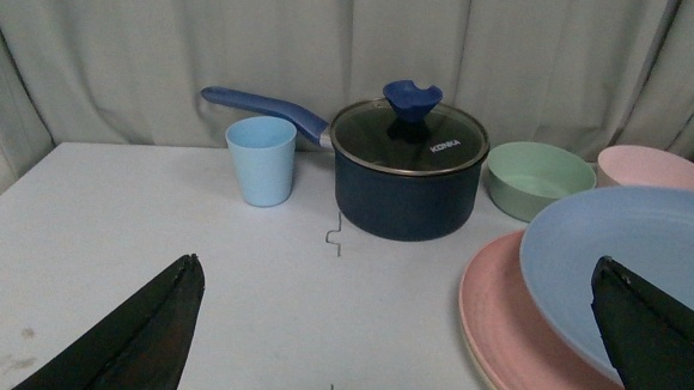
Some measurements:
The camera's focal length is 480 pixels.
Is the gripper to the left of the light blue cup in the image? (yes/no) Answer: no
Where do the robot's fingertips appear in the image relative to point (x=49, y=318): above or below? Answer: above
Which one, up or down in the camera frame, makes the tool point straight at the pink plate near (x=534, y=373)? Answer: down
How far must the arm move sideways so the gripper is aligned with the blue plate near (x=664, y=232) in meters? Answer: 0.286 right
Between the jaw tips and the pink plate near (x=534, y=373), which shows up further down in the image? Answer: the pink plate near (x=534, y=373)
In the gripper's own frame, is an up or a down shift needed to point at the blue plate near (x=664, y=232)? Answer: down
